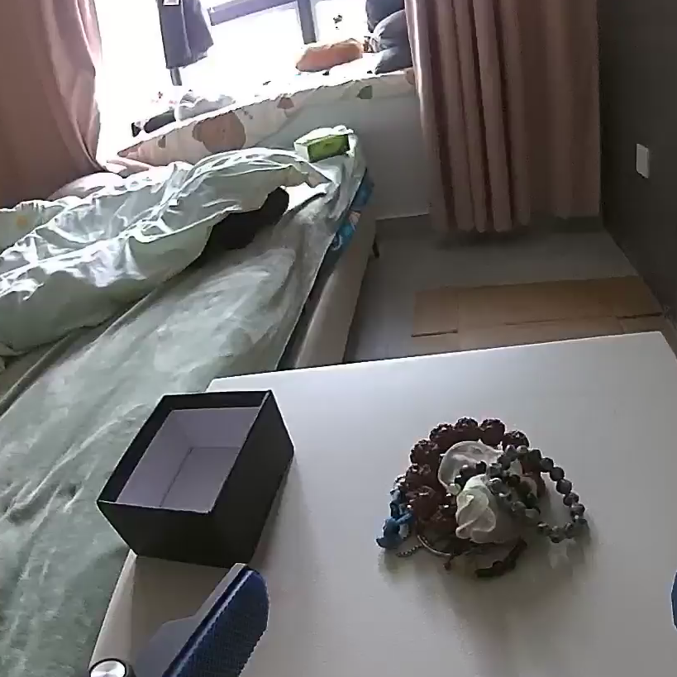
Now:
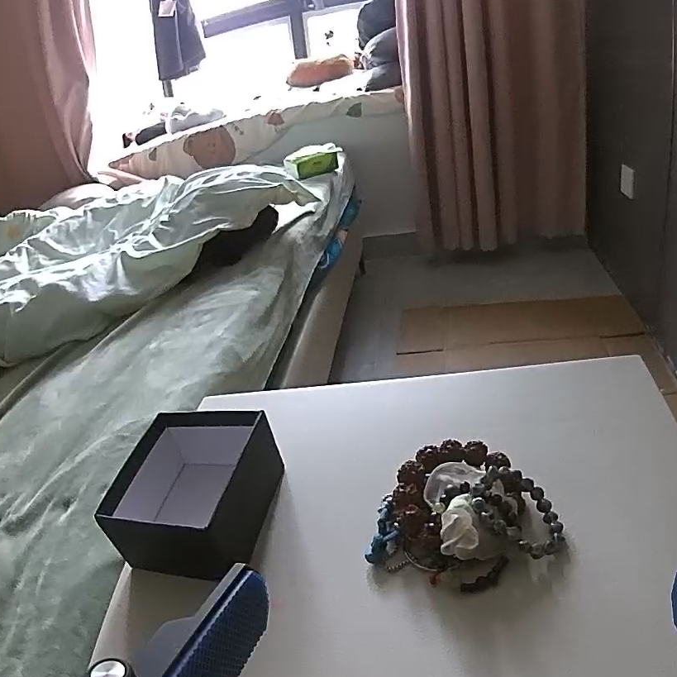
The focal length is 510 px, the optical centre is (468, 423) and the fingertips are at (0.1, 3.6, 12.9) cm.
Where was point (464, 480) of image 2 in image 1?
[480, 460]
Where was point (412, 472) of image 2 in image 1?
[426, 452]
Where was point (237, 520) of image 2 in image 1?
[243, 504]
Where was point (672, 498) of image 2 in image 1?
out of view
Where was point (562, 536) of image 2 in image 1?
[583, 518]
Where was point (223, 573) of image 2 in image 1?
[224, 570]
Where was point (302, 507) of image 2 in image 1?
[311, 490]
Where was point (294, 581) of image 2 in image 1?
[302, 568]
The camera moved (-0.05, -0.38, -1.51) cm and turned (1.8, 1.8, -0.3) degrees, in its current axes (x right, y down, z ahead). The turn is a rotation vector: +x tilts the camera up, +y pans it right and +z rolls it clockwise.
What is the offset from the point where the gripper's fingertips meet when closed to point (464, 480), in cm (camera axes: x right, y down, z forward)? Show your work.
Same point in image 1: (480, 460)
Lens distortion: small
Without the rotation = (480, 460) rotated by (-1.8, -1.8, 0.3) degrees = (464, 476)
Disparity in y = 476 − 480 = -4 px, too small to triangulate
Depth ≈ 33.2 cm
Right of the camera = (x − centre x) × depth / focal length = (464 − 468) × 33.2 / 510 = -0.3 cm
Down from the camera = (y − centre y) × depth / focal length = (480 − 423) × 33.2 / 510 = 3.7 cm
From the fingertips = (right, down, depth) − fingertips = (-0.3, 3.7, 33.2) − (0.1, 3.6, 12.9) = (-0.4, 0.1, 20.3) cm
Between the fingers? no
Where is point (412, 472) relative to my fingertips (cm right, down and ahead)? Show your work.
Same point in image 1: (426, 452)
Lens distortion: small
Without the rotation = (426, 452) rotated by (-1.8, -1.8, 0.3) degrees = (410, 468)
Disparity in y = 468 − 472 = -4 px, too small to triangulate
Depth ≈ 33.4 cm
Right of the camera = (x − centre x) × depth / focal length = (412 − 468) × 33.4 / 510 = -3.7 cm
Down from the camera = (y − centre y) × depth / focal length = (472 − 423) × 33.4 / 510 = 3.2 cm
From the fingertips = (right, down, depth) − fingertips = (-3.7, 3.2, 33.4) − (0.1, 3.6, 12.9) = (-3.8, -0.4, 20.5) cm
Between the fingers? no
